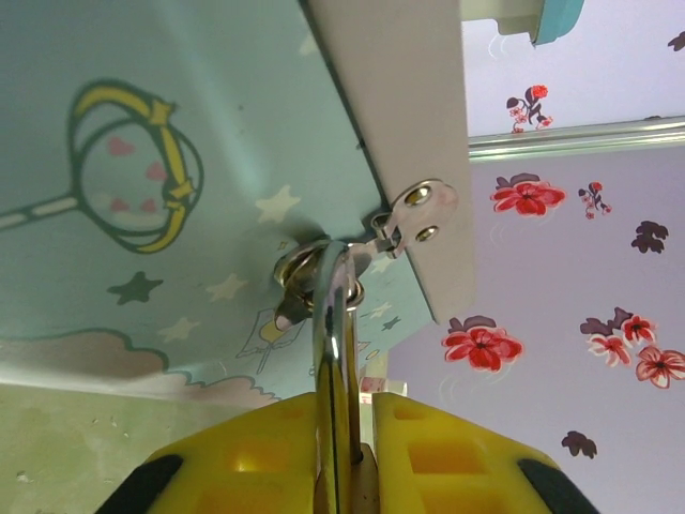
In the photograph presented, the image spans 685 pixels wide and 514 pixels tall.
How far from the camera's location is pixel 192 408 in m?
0.204

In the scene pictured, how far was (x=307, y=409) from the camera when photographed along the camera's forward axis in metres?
0.080

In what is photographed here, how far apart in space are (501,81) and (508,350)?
41.8 centimetres

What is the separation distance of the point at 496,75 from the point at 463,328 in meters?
0.398

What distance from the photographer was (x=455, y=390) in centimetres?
64.5

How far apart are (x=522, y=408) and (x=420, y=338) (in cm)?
18.0

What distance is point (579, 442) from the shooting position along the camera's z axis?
574 mm

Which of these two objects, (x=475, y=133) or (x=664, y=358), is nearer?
(x=664, y=358)

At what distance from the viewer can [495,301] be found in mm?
681

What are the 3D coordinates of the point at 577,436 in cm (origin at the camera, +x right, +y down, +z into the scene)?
(32.6, 24.9, 57.8)

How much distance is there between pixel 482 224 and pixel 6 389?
0.712 meters

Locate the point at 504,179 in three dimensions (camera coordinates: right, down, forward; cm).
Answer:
(29.4, -14.0, 75.9)

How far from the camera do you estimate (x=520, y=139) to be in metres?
0.751

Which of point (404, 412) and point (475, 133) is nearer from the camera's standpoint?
point (404, 412)

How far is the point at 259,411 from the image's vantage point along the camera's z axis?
80 mm

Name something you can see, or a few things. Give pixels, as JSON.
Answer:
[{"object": "pale-blue cartoon tin", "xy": [128, 96]}]

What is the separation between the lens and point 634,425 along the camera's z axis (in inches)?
22.22

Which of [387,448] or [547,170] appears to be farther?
[547,170]
